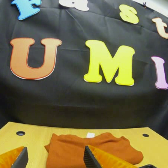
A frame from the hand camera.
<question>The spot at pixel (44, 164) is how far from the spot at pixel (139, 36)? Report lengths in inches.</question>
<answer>41.4 inches</answer>
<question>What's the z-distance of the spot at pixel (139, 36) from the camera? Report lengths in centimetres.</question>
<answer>79.2 centimetres</answer>
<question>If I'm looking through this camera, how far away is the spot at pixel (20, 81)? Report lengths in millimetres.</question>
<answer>637 millimetres</answer>
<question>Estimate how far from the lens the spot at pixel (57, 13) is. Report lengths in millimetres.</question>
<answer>686 millimetres</answer>
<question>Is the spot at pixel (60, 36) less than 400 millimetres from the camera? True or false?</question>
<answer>false</answer>
